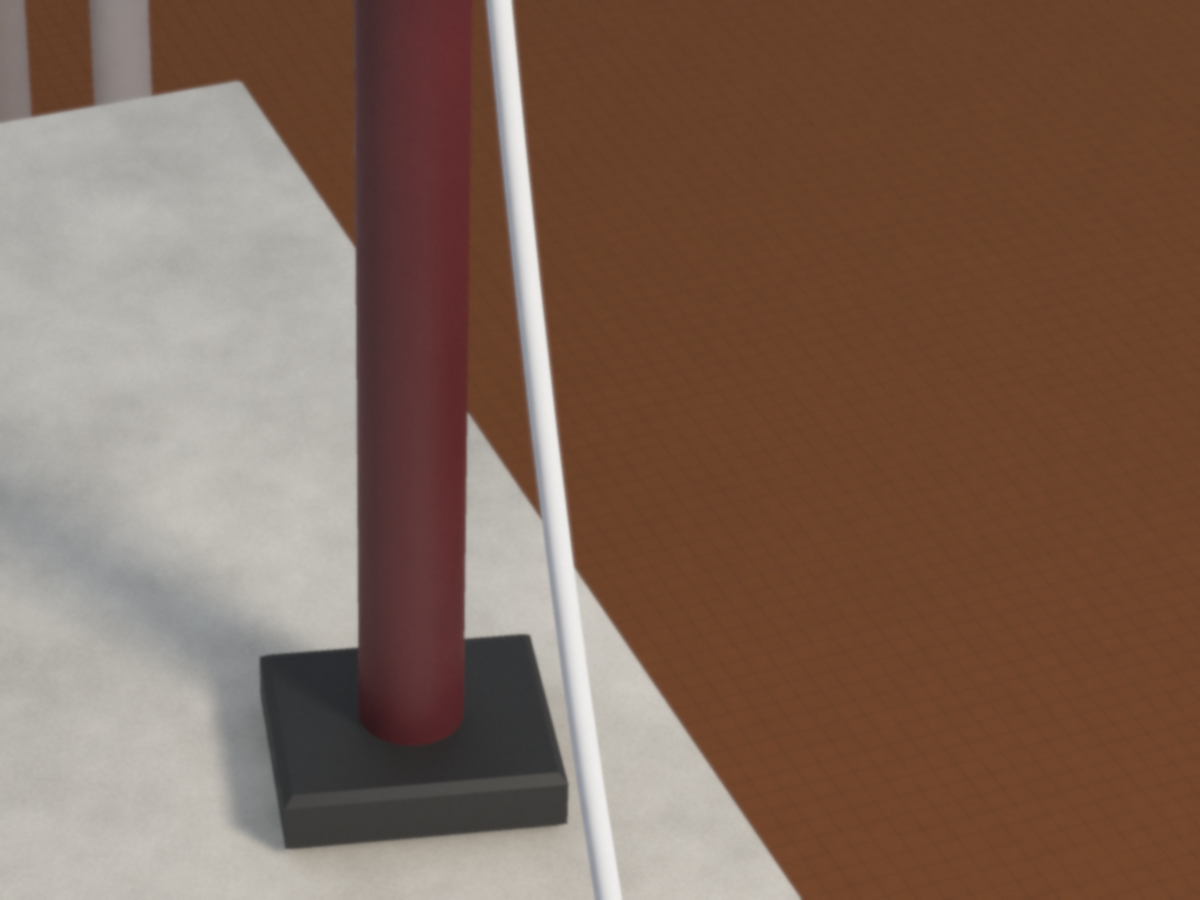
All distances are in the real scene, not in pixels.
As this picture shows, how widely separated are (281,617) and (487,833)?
90mm

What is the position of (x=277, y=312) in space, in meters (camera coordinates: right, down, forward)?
(-0.083, -0.036, 1.015)

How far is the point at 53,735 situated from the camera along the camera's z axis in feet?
2.857

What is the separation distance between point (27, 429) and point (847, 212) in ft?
5.137

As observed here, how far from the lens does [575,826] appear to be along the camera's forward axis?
2.792 feet

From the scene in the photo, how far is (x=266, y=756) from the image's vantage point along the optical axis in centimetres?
86.7

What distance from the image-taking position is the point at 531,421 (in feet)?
2.050

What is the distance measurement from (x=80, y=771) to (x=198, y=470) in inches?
4.58

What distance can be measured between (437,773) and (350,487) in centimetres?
13.0

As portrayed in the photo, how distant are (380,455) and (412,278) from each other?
45 millimetres

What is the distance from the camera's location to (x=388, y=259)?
0.777 metres

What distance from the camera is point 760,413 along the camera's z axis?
230.9cm

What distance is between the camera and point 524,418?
229.7 centimetres

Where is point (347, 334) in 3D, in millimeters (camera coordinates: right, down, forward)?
(-65, -30, 1007)

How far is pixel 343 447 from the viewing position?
0.966 meters

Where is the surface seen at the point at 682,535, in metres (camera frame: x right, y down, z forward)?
(0.046, 0.048, 2.207)

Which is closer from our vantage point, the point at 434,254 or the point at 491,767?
the point at 434,254

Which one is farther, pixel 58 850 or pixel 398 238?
pixel 58 850

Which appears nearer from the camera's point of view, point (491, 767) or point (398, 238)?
point (398, 238)

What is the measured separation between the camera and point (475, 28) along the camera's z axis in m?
2.681

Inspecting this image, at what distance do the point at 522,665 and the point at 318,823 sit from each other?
6.4cm
